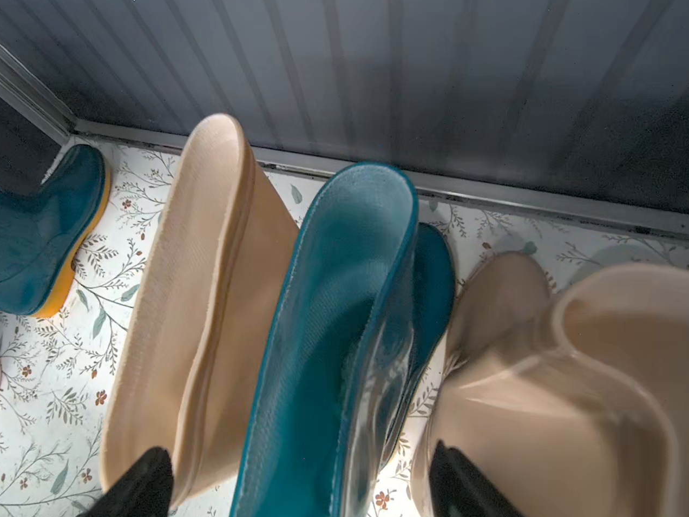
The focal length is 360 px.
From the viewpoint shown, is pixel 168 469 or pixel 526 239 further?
pixel 526 239

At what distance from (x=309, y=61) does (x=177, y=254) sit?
0.932ft

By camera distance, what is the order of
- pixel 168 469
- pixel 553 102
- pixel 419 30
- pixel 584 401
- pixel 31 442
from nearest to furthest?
pixel 168 469 → pixel 584 401 → pixel 419 30 → pixel 553 102 → pixel 31 442

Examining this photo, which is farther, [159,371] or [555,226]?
[555,226]

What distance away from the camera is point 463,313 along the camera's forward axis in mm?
365

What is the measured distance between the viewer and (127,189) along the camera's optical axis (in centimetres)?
52.0

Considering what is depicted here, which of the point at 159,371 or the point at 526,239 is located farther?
the point at 526,239

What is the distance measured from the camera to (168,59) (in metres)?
0.42

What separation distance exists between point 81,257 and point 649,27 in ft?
2.10

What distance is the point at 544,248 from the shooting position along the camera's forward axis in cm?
41.0

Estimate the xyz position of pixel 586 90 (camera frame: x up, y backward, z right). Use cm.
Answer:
(12.9, -32.4, 19.6)

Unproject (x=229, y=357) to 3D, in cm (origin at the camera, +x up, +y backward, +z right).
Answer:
(-4.2, -16.0, -5.3)

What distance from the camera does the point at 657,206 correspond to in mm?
425

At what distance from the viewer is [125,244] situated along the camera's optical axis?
486 mm

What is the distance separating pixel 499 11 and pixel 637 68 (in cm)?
11.1

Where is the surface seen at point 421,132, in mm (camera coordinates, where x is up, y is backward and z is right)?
(131, -420, 83)

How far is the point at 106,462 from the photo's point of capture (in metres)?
0.13

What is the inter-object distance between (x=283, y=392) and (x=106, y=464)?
73mm

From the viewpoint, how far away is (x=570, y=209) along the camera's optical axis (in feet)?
1.40

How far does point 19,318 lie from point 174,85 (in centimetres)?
37.6

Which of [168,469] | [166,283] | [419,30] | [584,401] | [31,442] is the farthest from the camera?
[31,442]

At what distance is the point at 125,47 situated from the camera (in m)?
0.42

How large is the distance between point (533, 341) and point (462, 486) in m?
0.08
